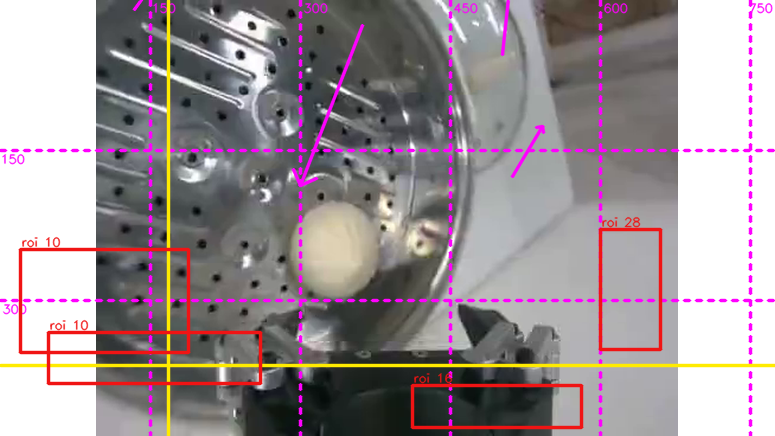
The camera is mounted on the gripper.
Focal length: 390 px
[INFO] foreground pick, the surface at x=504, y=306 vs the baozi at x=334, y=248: baozi at x=334, y=248
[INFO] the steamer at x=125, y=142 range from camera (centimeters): 24
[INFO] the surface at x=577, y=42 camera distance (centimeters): 116
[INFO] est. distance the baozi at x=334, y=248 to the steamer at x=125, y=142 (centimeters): 16
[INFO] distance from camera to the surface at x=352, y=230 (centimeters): 30
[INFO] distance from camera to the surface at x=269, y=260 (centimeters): 30
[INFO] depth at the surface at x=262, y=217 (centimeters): 30
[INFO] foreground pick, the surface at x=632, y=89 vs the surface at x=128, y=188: surface at x=128, y=188
